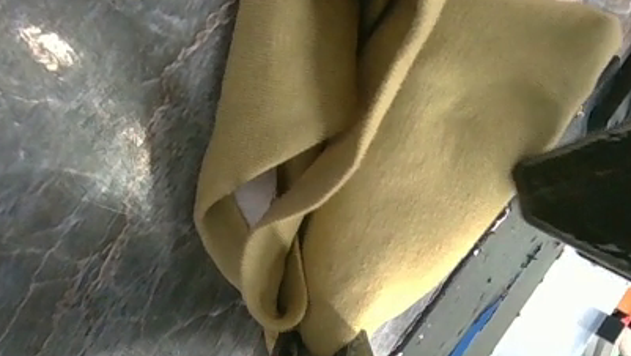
Does the olive fabric near [405, 59] lie left or right of the jaws?
right
camera to the olive fabric near [405, 59] distance pls
Measure in m. Just the number.
0.107
